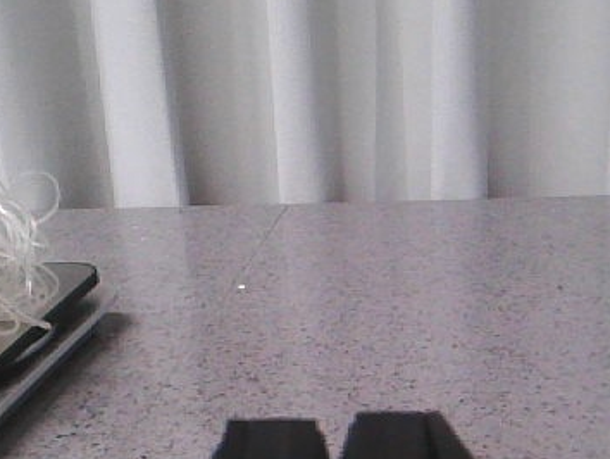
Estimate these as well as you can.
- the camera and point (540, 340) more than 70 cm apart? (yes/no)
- no
